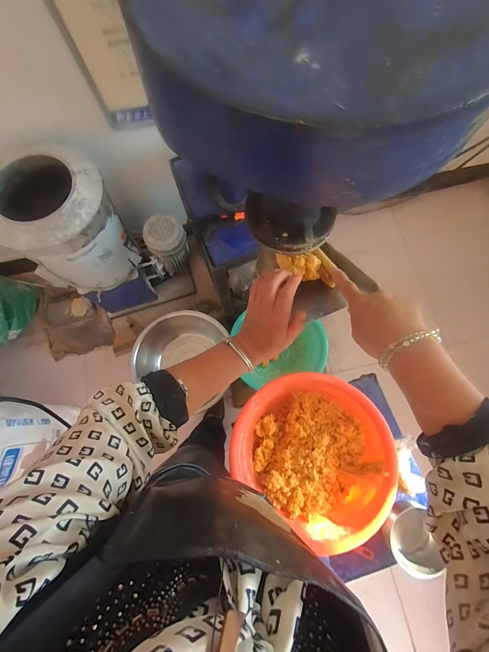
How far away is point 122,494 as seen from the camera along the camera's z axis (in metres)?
0.301

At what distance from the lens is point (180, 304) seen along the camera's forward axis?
1588 millimetres

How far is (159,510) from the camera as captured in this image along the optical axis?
24.9 centimetres

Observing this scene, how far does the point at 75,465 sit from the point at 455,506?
1.126 feet

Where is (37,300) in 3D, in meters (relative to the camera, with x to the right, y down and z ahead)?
(-1.219, -0.150, 1.633)

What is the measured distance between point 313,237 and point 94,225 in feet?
2.438

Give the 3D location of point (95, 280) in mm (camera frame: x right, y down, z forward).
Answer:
(-601, -185, 1118)

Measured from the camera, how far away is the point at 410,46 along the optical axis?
0.165m

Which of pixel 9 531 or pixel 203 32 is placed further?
pixel 9 531

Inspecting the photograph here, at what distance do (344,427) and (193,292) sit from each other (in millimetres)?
1086

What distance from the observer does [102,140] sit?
3.667 ft

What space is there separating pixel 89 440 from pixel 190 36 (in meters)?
0.353

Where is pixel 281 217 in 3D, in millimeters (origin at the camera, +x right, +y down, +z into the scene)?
(54, -161, 410)

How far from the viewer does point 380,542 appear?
2.714 ft

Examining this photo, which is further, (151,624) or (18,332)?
(18,332)

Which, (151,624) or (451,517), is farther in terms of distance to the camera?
(451,517)

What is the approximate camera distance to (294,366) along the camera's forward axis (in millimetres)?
1426

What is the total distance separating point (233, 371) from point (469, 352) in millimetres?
1947

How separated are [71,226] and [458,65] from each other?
0.913m

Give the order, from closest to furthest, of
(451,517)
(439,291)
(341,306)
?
(451,517) < (341,306) < (439,291)

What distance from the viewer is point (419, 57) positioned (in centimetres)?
16.3

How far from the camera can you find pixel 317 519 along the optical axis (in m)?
0.777

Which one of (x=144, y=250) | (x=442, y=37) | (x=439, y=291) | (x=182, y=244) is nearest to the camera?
(x=442, y=37)
